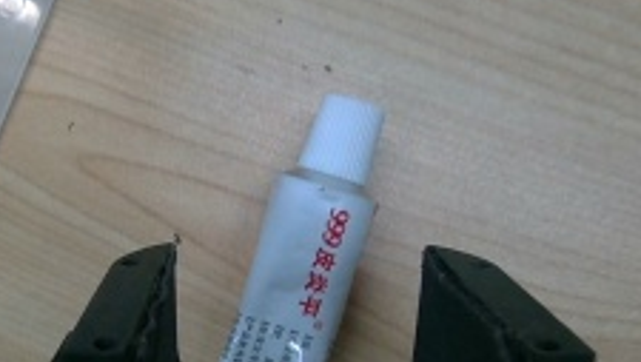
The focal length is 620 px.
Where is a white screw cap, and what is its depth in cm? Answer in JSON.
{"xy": [346, 129], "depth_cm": 12.7}
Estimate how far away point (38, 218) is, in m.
0.149
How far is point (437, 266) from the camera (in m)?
0.095
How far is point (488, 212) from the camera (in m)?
0.138
